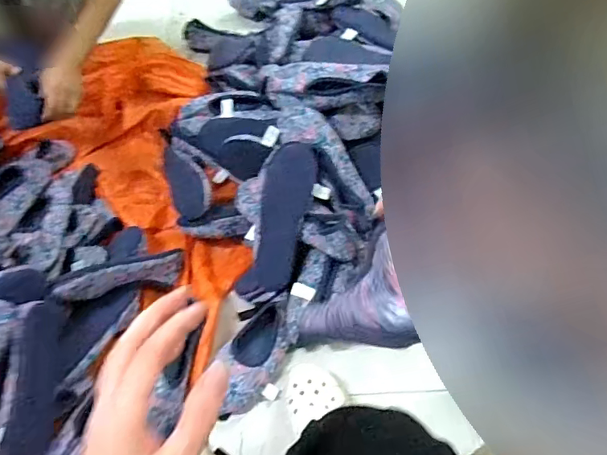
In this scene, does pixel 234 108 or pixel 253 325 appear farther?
pixel 234 108

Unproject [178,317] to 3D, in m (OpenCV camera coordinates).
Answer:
(-0.077, 0.055, 0.307)

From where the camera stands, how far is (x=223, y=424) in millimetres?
818

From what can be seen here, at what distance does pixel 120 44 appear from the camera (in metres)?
1.143

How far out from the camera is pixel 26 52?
0.994 m

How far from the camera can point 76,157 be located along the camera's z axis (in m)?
1.112

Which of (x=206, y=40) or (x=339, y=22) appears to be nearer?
(x=339, y=22)

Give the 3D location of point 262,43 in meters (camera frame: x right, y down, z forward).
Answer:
(-0.089, -0.400, 1.078)

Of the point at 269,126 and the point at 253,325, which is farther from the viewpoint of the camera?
the point at 269,126

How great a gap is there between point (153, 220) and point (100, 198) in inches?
5.02

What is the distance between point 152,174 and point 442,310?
66.5 centimetres

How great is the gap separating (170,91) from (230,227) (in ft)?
1.340

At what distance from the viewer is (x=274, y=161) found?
888mm

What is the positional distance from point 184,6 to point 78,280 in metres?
1.070

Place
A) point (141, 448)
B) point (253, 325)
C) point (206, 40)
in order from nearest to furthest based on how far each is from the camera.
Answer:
point (141, 448) < point (253, 325) < point (206, 40)

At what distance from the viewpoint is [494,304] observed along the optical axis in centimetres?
83.5

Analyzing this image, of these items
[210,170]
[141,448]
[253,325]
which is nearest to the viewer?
[141,448]

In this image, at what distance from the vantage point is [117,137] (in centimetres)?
112.3

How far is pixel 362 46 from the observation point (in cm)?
112.1

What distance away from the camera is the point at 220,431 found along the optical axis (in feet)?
2.664

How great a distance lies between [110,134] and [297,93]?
0.469m

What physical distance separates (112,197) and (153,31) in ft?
2.469

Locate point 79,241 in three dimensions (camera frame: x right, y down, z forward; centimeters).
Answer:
(-41.1, 2.6, 90.9)
